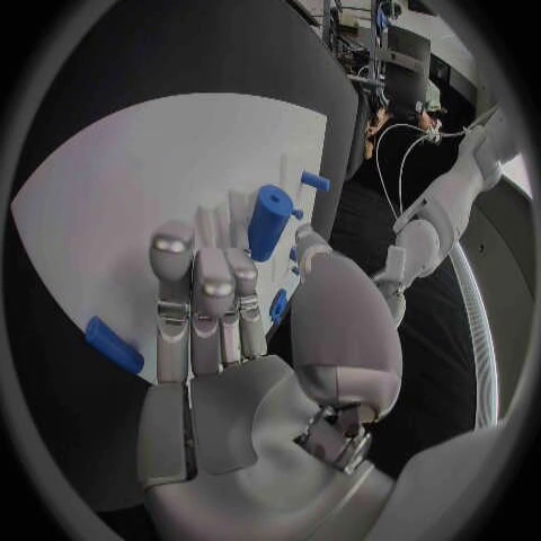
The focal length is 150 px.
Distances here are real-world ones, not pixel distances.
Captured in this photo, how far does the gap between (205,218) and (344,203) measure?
7.107ft

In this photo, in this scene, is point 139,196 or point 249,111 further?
point 249,111

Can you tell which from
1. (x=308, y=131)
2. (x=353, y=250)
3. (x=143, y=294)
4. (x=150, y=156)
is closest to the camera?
(x=150, y=156)

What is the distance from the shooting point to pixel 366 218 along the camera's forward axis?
66.39 inches

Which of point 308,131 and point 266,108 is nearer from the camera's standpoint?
point 266,108

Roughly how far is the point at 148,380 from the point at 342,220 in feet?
6.268

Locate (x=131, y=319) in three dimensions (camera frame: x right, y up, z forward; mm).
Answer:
(-102, -30, 87)

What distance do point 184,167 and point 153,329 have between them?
10.9 centimetres

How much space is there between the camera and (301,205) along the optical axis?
0.259 metres

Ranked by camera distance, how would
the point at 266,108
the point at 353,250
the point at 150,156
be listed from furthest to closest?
1. the point at 353,250
2. the point at 266,108
3. the point at 150,156

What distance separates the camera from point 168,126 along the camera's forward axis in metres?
0.065

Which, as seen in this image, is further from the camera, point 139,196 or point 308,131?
point 308,131

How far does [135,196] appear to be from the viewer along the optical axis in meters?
0.067

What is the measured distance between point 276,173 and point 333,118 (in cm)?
23.3

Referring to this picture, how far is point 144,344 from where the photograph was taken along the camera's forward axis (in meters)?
0.103

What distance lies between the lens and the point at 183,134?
75mm

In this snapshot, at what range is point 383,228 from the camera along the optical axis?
5.230 ft

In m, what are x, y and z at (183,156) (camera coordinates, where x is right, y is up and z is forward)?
(-0.055, 0.061, 0.082)

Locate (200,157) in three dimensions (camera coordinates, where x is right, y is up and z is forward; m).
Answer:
(-0.047, 0.065, 0.092)

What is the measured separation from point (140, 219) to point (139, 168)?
0.025m

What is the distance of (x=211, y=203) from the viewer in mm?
116

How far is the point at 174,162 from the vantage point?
0.079m

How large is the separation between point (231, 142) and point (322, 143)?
0.224 m
